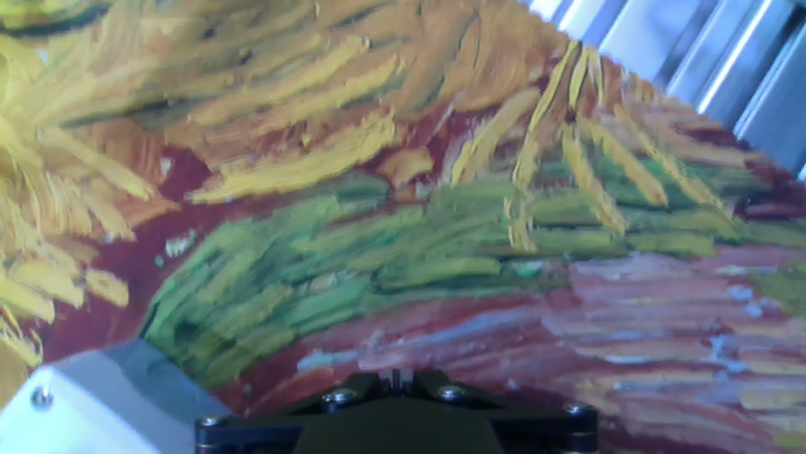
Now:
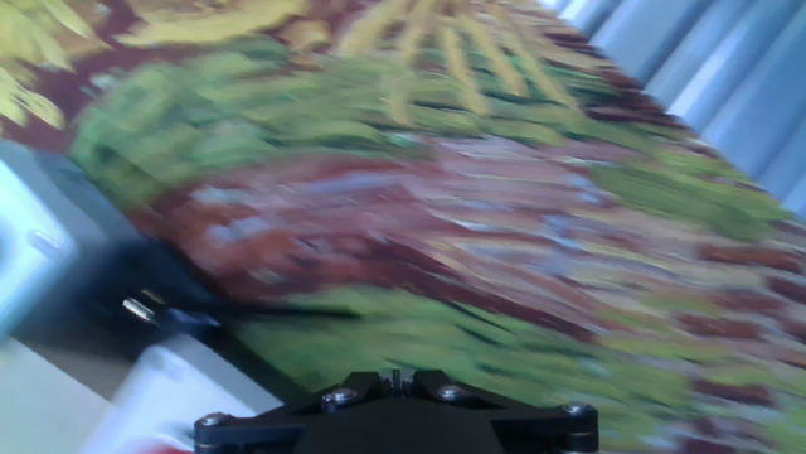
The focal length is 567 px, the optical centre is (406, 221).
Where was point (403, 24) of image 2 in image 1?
[519, 140]
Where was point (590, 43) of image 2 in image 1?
[732, 135]
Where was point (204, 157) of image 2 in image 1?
[306, 319]
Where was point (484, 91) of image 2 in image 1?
[619, 203]
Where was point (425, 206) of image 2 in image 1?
[568, 343]
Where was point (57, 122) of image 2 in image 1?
[130, 302]
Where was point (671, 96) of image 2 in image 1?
out of view
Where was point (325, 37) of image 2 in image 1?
[430, 165]
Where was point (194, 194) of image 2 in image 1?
[297, 363]
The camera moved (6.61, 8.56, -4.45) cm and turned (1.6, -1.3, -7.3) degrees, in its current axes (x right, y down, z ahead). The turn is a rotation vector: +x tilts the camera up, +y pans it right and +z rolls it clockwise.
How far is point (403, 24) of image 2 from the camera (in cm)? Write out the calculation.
In image 1: (519, 140)
Lens distortion: small
Without the rotation = (519, 140) rotated by (-1.6, 1.3, 7.3) degrees = (540, 172)
Disparity in y = 172 − 24 = 148 px
Pixels from centre = 172 − 221 = -49 px
Depth = (focal length × move down − pixels from centre × move ahead) ÷ disparity = (567 × 8.56 − (-49) × (-4.45)) ÷ 148 = (4853.52 − 218.05) ÷ 148 = 4635.47 ÷ 148 = 31.3 cm
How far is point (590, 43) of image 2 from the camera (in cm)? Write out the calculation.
In image 1: (732, 135)
Lens distortion: small
Without the rotation = (732, 135) rotated by (-1.6, 1.3, 7.3) degrees = (756, 193)
Disparity in x = 756 − 590 = 166 px
Pixels from centre = 756 − 406 = 350 px
Depth = (focal length × move right − pixels from centre × move ahead) ÷ disparity = (567 × 6.61 − 350 × (-4.45)) ÷ 166 = (3747.87 − (-1557.5)) ÷ 166 = 5305.37 ÷ 166 = 32.0 cm
